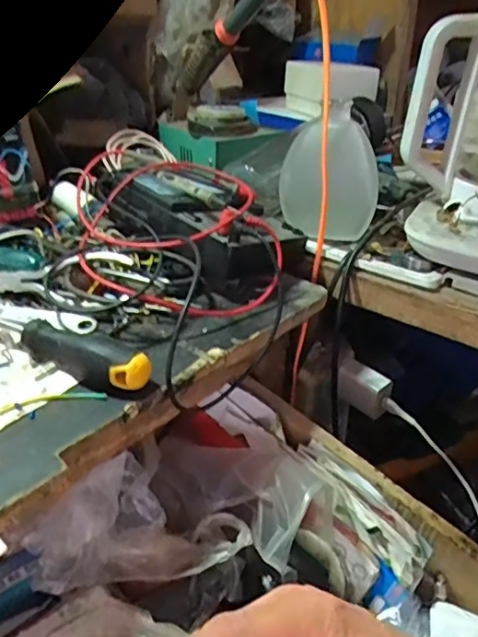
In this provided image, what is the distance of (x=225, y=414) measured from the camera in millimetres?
511

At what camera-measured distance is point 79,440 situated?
13.25 inches

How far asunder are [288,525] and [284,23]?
0.761 m

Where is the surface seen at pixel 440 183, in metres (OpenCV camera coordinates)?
(0.192, -0.128, 0.530)

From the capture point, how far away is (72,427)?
34.5cm

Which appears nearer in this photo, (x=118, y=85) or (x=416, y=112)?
(x=416, y=112)

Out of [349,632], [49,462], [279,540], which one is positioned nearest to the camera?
[349,632]

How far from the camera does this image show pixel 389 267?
499 millimetres

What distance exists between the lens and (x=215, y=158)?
0.613 meters

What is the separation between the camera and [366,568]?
17.35 inches

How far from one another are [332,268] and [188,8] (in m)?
0.380

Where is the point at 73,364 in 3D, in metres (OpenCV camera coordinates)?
(-0.109, 0.031, 0.379)

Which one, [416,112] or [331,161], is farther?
[331,161]

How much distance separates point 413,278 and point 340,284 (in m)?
0.067

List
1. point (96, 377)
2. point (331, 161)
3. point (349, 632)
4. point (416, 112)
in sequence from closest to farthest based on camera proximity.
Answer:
1. point (349, 632)
2. point (96, 377)
3. point (416, 112)
4. point (331, 161)

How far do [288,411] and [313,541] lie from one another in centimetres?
10.3

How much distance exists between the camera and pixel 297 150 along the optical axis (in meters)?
0.534

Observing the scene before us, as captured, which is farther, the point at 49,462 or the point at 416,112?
the point at 416,112

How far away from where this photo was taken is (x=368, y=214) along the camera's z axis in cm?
53.7

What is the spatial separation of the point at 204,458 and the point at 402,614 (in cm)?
18.6

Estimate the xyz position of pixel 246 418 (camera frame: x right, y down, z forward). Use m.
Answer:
(0.007, 0.087, 0.497)

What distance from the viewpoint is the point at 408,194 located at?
61.0 centimetres

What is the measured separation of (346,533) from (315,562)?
0.036m
